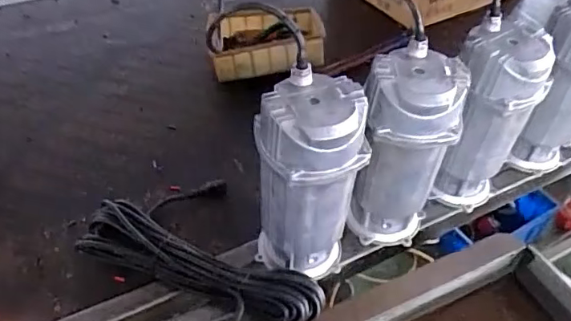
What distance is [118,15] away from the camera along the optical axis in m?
1.29

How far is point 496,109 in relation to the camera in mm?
723

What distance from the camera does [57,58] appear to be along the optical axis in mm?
1187

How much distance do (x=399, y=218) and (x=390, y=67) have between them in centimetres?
26.1

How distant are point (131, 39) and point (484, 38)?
0.80m

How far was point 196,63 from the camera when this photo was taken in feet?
3.82

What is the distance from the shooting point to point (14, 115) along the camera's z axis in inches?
44.51

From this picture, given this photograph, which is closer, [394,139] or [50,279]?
[394,139]

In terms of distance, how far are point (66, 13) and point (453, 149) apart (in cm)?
98.0

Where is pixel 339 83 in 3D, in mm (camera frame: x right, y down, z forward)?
(66, -94, 637)

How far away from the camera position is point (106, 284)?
0.77 meters

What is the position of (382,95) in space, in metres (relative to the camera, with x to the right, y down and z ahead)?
(0.120, -0.079, 0.642)

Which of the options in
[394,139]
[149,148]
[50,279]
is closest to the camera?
[394,139]

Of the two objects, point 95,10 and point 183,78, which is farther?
point 95,10

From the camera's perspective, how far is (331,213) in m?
0.66

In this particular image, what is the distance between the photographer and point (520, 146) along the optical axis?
93.1 centimetres

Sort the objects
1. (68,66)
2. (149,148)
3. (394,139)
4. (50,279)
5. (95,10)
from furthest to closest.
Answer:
(95,10) → (68,66) → (149,148) → (50,279) → (394,139)

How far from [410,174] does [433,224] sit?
0.20 meters

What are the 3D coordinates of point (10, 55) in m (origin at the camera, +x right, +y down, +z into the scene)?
(-0.634, -0.241, 1.204)

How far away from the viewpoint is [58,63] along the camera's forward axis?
1.18 meters

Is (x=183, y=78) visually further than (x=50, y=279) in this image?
Yes

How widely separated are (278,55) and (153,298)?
1.862 feet

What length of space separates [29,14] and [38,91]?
278 millimetres
